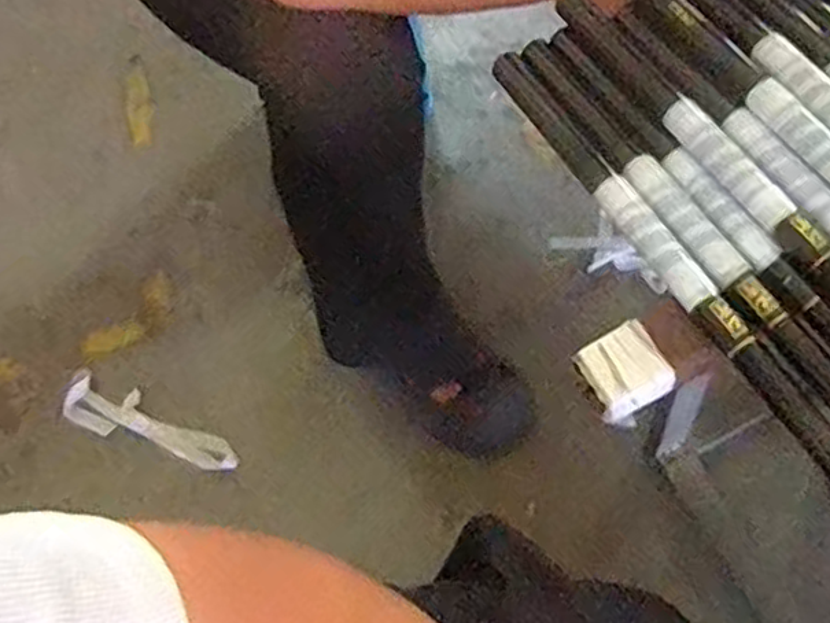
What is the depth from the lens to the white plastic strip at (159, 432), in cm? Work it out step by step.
Edge pixels: (65, 391), (238, 457)
Actual span across the view ≈ 21.2 cm
Apparent span = √((238 - 65)² + (457 - 391)²) = 185 px
Focal length ≈ 820 px
Distance from the camera = focal length · actual span / apparent span = 820 · 21.2 / 185 = 94.0 cm
